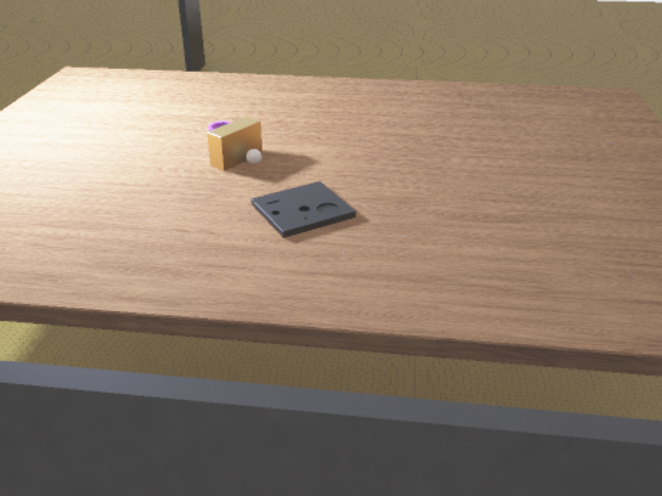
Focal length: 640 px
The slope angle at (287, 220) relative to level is 0 deg.
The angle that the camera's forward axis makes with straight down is 57 deg.
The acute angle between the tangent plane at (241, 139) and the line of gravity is 0 deg.
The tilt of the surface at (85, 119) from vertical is 90 deg.
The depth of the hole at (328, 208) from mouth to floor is 4 millimetres.
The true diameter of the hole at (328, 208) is 33 millimetres.
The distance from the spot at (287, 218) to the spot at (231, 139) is 213 millimetres.
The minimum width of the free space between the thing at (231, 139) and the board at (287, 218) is 123 millimetres.
